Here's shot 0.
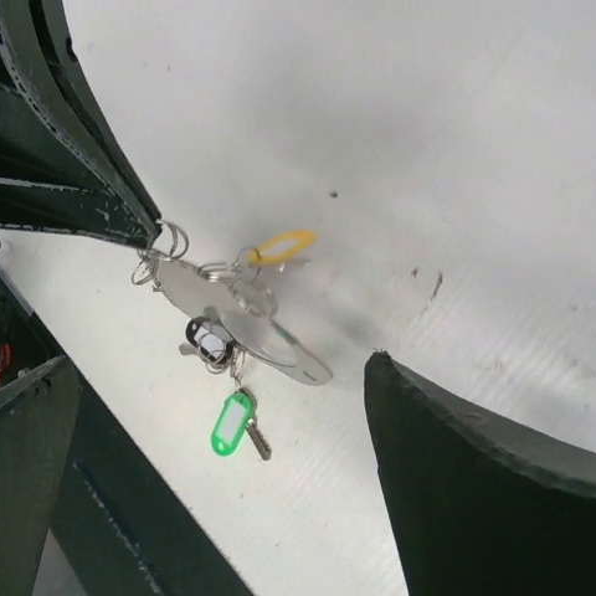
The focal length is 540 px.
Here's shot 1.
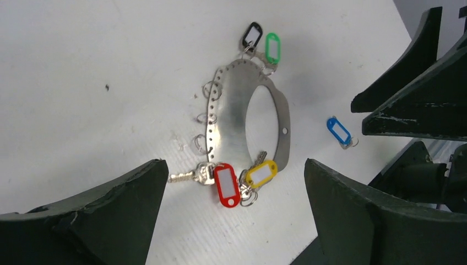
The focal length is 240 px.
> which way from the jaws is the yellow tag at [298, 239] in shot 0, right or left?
right
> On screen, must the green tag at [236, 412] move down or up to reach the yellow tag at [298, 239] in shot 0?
up
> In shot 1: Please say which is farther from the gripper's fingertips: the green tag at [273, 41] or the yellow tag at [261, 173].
green tag
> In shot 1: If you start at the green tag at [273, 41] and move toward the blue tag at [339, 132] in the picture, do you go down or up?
down
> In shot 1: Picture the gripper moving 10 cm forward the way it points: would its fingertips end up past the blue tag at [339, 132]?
No.
